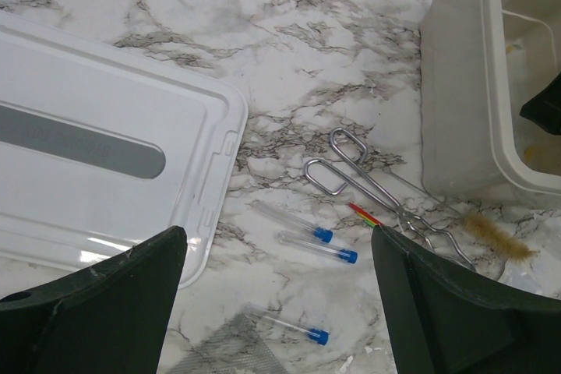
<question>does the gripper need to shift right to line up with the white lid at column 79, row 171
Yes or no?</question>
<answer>no</answer>
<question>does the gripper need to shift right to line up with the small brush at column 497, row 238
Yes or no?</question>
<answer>yes</answer>
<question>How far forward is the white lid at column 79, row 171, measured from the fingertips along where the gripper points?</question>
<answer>126 millimetres</answer>
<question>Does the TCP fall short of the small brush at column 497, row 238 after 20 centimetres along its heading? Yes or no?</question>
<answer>no</answer>
